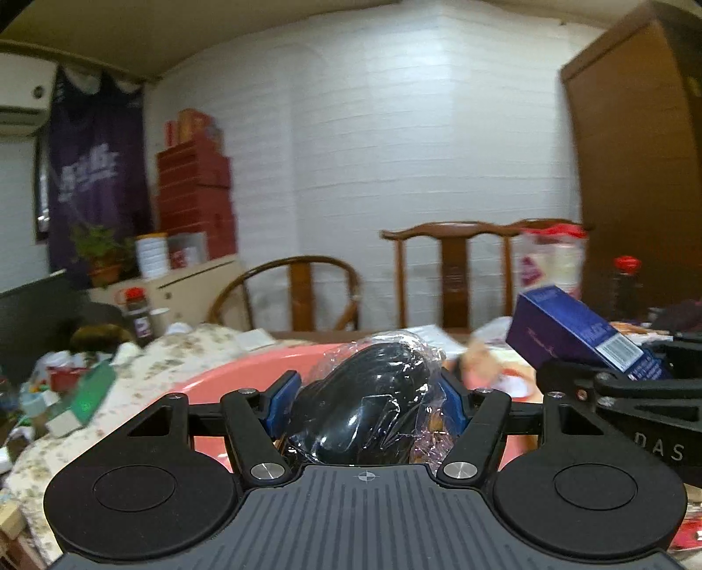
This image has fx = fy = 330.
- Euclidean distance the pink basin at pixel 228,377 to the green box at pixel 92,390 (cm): 25.8
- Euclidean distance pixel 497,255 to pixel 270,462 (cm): 156.4
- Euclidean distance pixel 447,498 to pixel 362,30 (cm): 182.7
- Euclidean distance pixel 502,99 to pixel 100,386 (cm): 178.6
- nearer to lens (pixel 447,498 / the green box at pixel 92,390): pixel 447,498
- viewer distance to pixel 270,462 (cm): 6.4
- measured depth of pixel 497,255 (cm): 146.6
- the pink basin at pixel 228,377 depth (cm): 38.4
